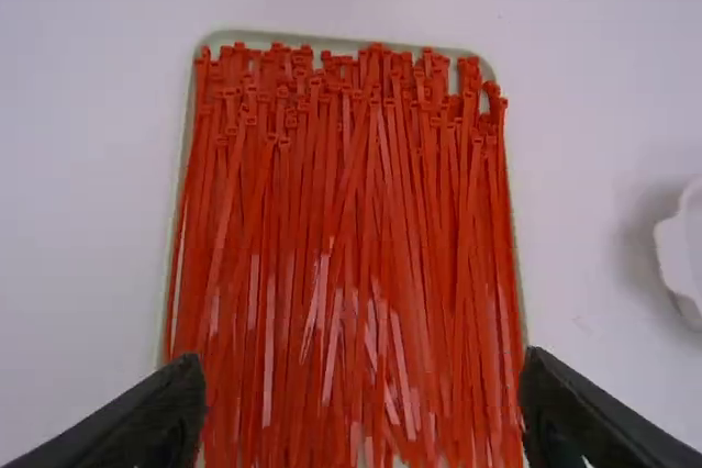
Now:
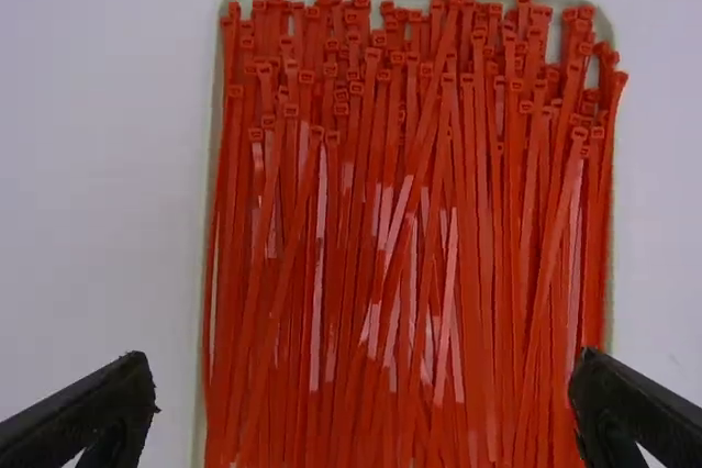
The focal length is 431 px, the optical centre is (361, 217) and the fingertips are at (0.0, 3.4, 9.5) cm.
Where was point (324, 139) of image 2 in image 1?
[277, 143]
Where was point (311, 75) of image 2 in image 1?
[267, 95]
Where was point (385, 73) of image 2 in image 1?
[325, 96]
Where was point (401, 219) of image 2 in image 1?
[342, 203]
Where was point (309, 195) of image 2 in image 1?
[264, 186]
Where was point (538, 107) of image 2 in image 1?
[445, 122]
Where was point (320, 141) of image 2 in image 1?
[274, 144]
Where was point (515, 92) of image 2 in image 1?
[426, 111]
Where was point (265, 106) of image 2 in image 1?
[229, 119]
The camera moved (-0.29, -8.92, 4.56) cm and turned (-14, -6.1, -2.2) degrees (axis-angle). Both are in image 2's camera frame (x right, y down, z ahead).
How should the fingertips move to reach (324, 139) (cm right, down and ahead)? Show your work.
Same point in image 1: (277, 143)
Lens distortion: small
Corrected for the turn = (277, 143) rotated by (14, 6.1, 2.2) degrees = (325, 27)
Disparity in y = 27 - 139 = -112 px
Pixels from centre = 27 - 217 = -190 px
Depth = (focal length · move down - pixels from centre · move ahead) / disparity = (431 · (-8.92) - (-190) · 4.56) / (-112) = (-3844.52 - (-866.4)) / (-112) = -2978.12 / (-112) = 26.6 cm
Right of the camera = (x - centre x) · depth / focal length = (324 - 361) · 26.6 / 431 = -2.3 cm
Down from the camera = (y - centre y) · depth / focal length = (139 - 217) · 26.6 / 431 = -4.8 cm
From the fingertips = (right, down, depth) - fingertips = (-2.3, -4.8, 26.6) - (0.0, 3.4, 9.5) = (-2.3, -8.2, 17.1) cm
Between the fingers? no
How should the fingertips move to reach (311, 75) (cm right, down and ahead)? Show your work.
Same point in image 1: (267, 95)
Lens distortion: small
Corrected for the turn = (267, 95) rotated by (14, 6.1, 2.2) degrees = (314, -30)
Disparity in y = -30 - 75 = -105 px
Pixels from centre = -30 - 217 = -247 px
Depth = (focal length · move down - pixels from centre · move ahead) / disparity = (431 · (-8.92) - (-247) · 4.56) / (-105) = (-3844.52 - (-1126.32)) / (-105) = -2718.2 / (-105) = 25.9 cm
Right of the camera = (x - centre x) · depth / focal length = (311 - 361) · 25.9 / 431 = -3.0 cm
Down from the camera = (y - centre y) · depth / focal length = (75 - 217) · 25.9 / 431 = -8.5 cm
From the fingertips = (right, down, depth) - fingertips = (-3.0, -8.5, 25.9) - (0.0, 3.4, 9.5) = (-3.0, -11.9, 16.4) cm
Between the fingers? no
